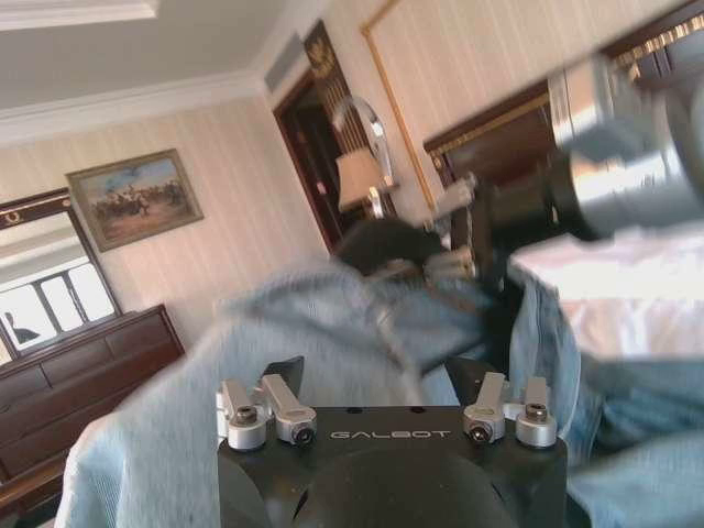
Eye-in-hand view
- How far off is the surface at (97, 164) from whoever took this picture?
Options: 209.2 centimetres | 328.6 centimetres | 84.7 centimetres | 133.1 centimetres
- 328.6 centimetres
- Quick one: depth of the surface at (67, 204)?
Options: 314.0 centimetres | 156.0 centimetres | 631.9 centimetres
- 314.0 centimetres
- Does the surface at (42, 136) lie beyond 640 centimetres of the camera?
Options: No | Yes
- No
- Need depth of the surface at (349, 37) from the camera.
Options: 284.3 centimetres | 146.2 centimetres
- 284.3 centimetres
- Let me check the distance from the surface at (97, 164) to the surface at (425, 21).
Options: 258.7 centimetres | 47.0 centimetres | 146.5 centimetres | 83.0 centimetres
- 258.7 centimetres
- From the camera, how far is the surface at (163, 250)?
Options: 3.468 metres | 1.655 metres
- 3.468 metres
